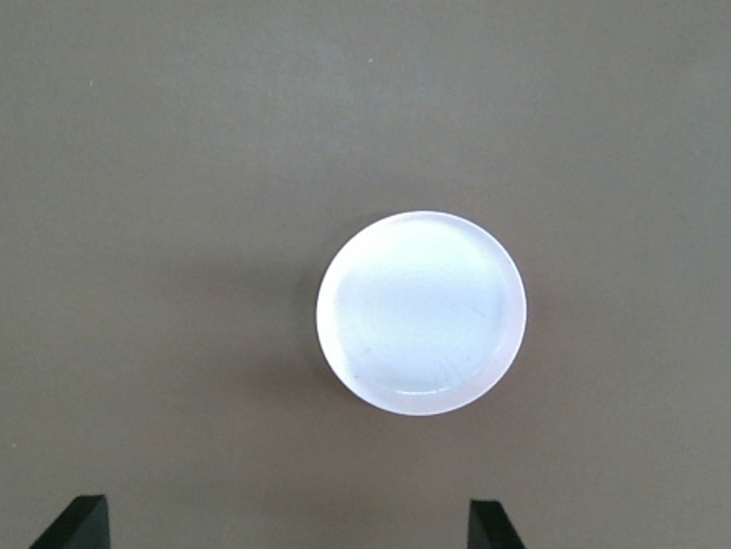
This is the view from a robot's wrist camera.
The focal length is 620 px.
Find out if pixel [593, 62] is farther than 960 millimetres from the camera
Yes or no?
Answer:
no
What's the distance between the empty pale pink plate at [422, 314] and pixel [225, 367]?
Answer:
188 millimetres
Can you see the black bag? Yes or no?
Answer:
no
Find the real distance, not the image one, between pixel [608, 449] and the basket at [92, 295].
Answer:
not in frame
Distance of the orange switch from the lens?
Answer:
not in frame
